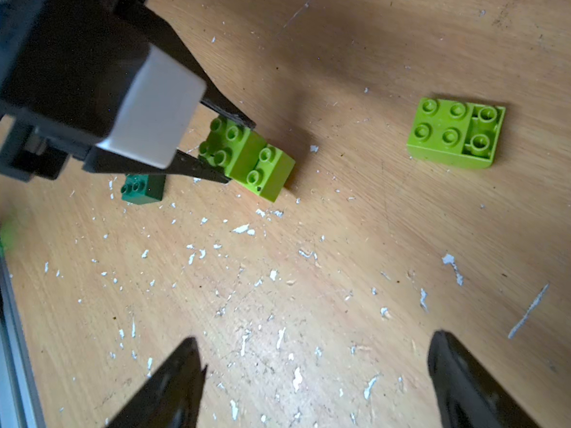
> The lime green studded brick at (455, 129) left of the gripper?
no
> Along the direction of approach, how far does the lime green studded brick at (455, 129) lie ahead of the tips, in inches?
4.6 inches
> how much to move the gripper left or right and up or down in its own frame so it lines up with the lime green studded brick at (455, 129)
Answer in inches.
right by 3.3 inches; up by 0.9 inches
